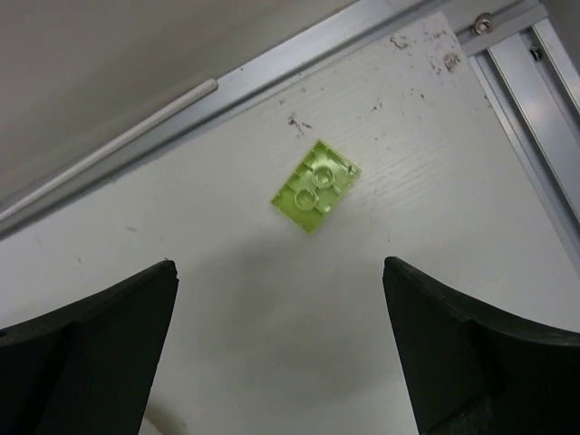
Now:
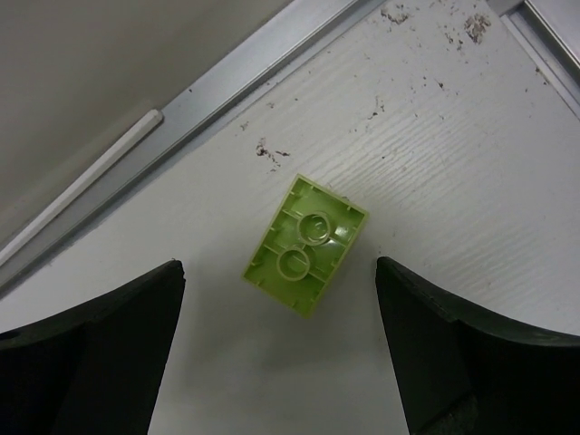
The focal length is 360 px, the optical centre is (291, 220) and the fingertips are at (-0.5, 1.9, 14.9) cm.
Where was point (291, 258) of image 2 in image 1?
[302, 197]
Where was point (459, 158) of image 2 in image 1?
[426, 147]
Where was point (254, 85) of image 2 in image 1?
[290, 73]
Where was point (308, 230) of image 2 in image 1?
[318, 178]
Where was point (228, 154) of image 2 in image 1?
[267, 120]
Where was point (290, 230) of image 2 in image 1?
[306, 176]
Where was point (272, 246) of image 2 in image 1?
[292, 185]
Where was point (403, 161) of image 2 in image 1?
[389, 143]
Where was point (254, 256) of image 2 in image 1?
[279, 189]
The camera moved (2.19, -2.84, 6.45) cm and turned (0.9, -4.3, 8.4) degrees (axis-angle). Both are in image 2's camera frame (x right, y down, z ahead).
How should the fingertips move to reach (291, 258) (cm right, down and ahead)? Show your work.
In image 1: (302, 197)
Lens distortion: small
Without the rotation = (302, 197) rotated by (-0.9, 4.3, -8.4) degrees = (326, 199)
Parallax in y = 199 - 258 = -59 px
Pixels from centre = 199 - 220 = -21 px
Depth = (focal length * move down - pixels from centre * move ahead) / parallax = (360 * (-2.84) - (-21) * 6.45) / (-59) = (-1022.4 - (-135.45)) / (-59) = -886.95 / (-59) = 15.0 cm
Right of the camera = (x - centre x) * depth / focal length = (291 - 291) * 15.0 / 360 = 0.0 cm
Down from the camera = (y - centre y) * depth / focal length = (258 - 220) * 15.0 / 360 = 1.6 cm
From the fingertips = (right, down, depth) - fingertips = (0.0, 1.6, 15.0) - (-0.5, 1.9, 14.9) = (0.5, -0.3, 0.1) cm
Is that point where the fingertips would close? yes
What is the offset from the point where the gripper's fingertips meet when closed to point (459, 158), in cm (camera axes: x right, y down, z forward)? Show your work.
In image 1: (426, 147)
Lens distortion: small
Without the rotation = (426, 147) rotated by (-0.9, 4.3, -8.4) degrees = (445, 129)
Parallax in y = 129 - 158 = -29 px
Pixels from centre = 129 - 220 = -91 px
Depth = (focal length * move down - pixels from centre * move ahead) / parallax = (360 * (-2.84) - (-91) * 6.45) / (-29) = (-1022.4 - (-586.95)) / (-29) = -435.45 / (-29) = 15.0 cm
Right of the camera = (x - centre x) * depth / focal length = (459 - 291) * 15.0 / 360 = 7.0 cm
Down from the camera = (y - centre y) * depth / focal length = (158 - 220) * 15.0 / 360 = -2.6 cm
From the fingertips = (right, down, depth) - fingertips = (7.0, -2.6, 15.0) - (-0.5, 1.9, 14.9) = (7.5, -4.5, 0.1) cm
Is that point where the fingertips would close? no
